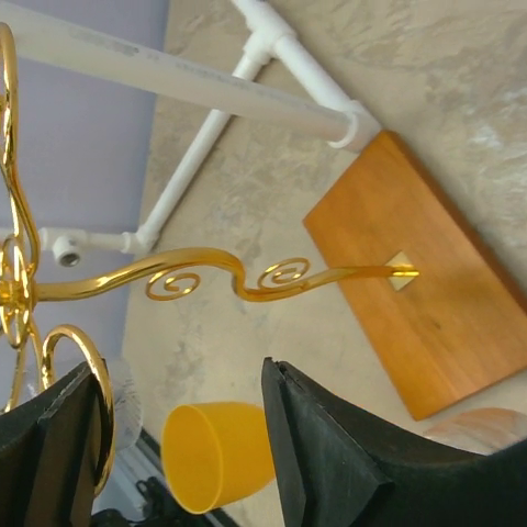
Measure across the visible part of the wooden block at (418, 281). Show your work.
Actual size: about 11.8 cm
Edges: (362, 325), (478, 235)
Size in pixels = sqrt((478 - 362)^2 + (325 - 235)^2) = 147 px
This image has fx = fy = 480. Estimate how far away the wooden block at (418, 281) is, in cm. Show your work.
Depth = focal length * actual size / size in pixels = 480 * 11.8 / 147 = 38.5 cm
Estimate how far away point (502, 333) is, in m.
0.327
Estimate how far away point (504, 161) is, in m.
0.347
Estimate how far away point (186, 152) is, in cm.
69.2
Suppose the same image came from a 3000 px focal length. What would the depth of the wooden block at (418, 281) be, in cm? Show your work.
Depth = focal length * actual size / size in pixels = 3000 * 11.8 / 147 = 240.8 cm
